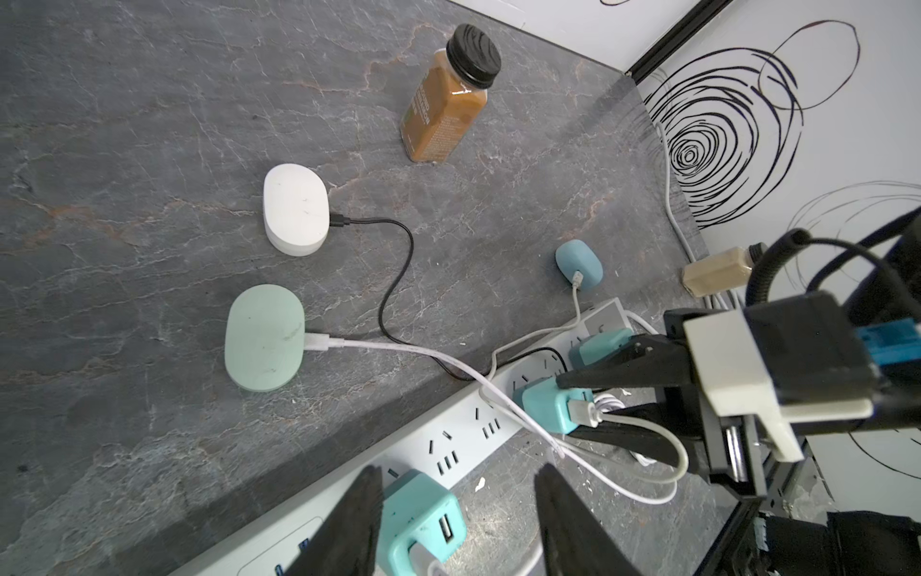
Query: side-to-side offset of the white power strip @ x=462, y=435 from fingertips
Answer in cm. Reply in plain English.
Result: About 0.4 cm to the right, I think.
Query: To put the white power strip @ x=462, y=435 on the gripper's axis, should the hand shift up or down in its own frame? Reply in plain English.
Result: For pointing at the white power strip @ x=462, y=435, the required vertical shift in the gripper's own frame is down.
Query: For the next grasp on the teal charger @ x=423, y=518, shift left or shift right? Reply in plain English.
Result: Left, that's it.
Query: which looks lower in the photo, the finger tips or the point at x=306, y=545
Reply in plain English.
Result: In the photo, the point at x=306, y=545 appears lower than the finger tips.
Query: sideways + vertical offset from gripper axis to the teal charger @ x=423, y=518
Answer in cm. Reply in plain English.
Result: The in-plane displacement from the gripper axis to the teal charger @ x=423, y=518 amounts to 1.8 cm to the left and 8.6 cm down.
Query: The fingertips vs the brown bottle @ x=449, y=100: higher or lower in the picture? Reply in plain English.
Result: The fingertips are lower in the picture.
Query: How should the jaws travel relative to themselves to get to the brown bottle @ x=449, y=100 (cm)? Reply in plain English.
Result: The move is 0.6 cm to the left, 9.9 cm up and 22.9 cm forward.
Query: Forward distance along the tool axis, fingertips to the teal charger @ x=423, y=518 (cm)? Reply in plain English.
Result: The teal charger @ x=423, y=518 is 3.7 cm ahead.
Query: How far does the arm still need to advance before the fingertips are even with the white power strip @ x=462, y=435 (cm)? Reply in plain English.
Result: Approximately 10.6 cm.
